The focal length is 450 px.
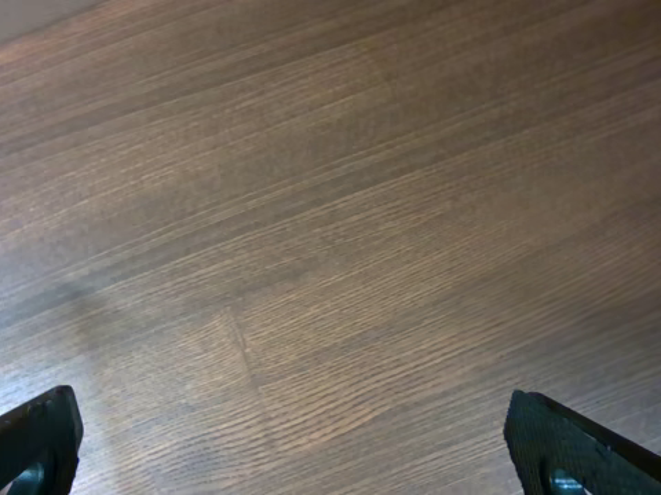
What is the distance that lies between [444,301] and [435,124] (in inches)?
5.22

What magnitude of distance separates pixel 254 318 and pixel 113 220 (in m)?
0.13

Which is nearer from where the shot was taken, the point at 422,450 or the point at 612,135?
the point at 422,450

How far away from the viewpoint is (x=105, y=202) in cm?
31.8

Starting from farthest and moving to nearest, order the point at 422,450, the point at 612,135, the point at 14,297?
the point at 612,135 > the point at 14,297 > the point at 422,450

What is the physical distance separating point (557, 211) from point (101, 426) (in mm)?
335

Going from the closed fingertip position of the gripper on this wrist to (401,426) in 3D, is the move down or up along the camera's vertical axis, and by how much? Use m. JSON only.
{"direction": "down", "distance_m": 0.076}

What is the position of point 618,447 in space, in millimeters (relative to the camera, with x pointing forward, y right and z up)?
(69, 43, -30)

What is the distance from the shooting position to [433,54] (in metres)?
0.35

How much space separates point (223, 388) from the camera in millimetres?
282

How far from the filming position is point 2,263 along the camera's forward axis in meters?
0.30

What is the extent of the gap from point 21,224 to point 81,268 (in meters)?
0.06

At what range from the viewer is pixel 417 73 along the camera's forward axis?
1.144 ft

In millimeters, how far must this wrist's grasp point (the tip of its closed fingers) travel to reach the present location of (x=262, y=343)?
201

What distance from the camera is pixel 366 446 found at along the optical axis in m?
0.27

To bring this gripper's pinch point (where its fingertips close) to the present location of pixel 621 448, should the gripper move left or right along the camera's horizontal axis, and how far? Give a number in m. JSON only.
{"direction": "right", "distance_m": 0.049}

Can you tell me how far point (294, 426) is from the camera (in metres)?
0.28

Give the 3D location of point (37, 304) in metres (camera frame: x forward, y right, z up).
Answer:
(0.297, -0.203, -0.040)

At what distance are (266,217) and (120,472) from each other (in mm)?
187

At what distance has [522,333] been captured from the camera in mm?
293

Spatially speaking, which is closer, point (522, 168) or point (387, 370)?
point (387, 370)

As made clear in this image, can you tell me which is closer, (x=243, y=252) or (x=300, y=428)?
(x=300, y=428)

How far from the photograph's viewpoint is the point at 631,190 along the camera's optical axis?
321 millimetres

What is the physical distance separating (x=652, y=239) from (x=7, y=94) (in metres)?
0.49

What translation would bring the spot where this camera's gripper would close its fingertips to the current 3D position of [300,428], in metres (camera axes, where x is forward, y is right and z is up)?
(0.181, -0.013, -0.078)

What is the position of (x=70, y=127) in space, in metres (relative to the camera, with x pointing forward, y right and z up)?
(0.336, -0.204, 0.094)

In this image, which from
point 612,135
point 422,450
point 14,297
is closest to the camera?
point 422,450
